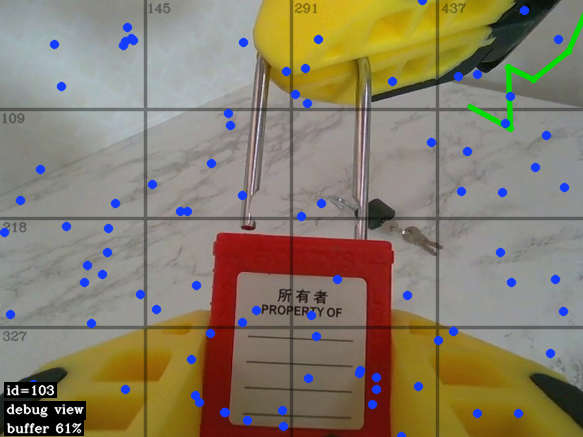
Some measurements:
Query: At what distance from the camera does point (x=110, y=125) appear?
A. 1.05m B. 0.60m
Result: B
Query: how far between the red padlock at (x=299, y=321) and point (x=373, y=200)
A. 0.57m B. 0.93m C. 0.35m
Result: C
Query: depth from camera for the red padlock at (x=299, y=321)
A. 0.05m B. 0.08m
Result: B
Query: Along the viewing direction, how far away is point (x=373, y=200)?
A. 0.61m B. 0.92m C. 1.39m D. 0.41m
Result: D
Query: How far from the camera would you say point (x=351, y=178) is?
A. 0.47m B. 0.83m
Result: A
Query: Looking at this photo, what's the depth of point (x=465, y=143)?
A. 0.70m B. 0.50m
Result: B
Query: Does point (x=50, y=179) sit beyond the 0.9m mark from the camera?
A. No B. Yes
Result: A
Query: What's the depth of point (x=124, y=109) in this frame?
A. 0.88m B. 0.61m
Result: B
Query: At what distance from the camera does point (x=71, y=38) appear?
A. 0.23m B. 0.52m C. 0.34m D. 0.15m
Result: B
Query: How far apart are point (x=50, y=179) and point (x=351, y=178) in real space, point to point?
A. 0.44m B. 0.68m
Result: A
